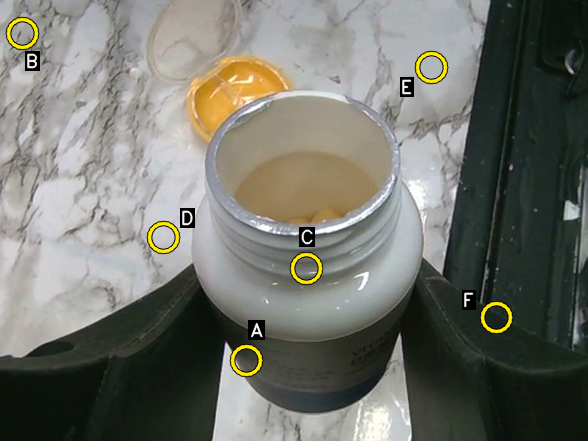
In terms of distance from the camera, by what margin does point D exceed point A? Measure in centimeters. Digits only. 20.7
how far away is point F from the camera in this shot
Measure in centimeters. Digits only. 8.9
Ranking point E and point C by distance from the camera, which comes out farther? point E
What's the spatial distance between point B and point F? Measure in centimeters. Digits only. 38.8
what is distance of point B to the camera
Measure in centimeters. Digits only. 35.7
